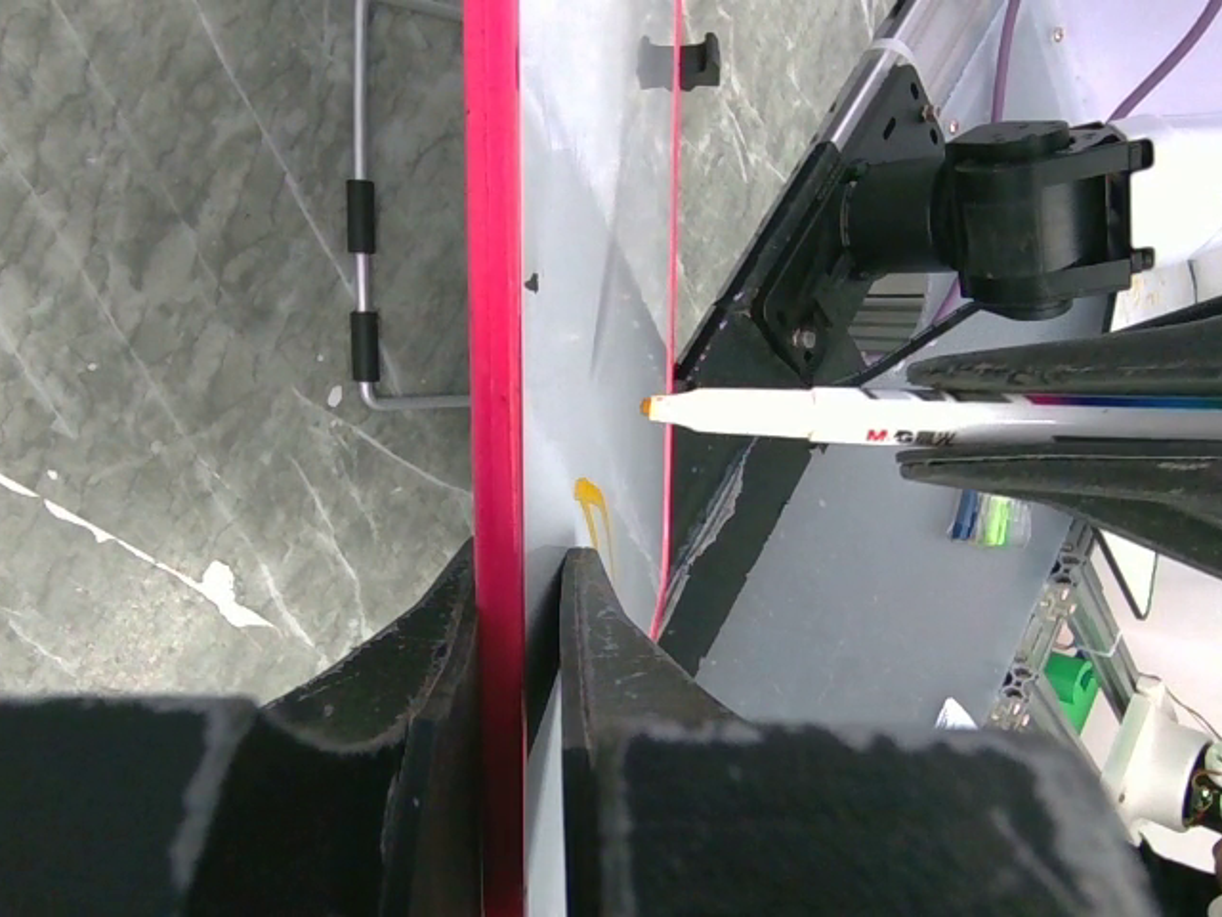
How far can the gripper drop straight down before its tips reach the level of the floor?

approx. 184 mm

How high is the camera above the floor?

approx. 302 mm

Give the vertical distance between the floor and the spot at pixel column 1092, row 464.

approx. 252 mm

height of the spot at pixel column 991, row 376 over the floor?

approx. 235 mm

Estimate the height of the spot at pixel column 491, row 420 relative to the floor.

approx. 216 mm

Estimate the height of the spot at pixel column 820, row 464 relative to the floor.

approx. 0 mm

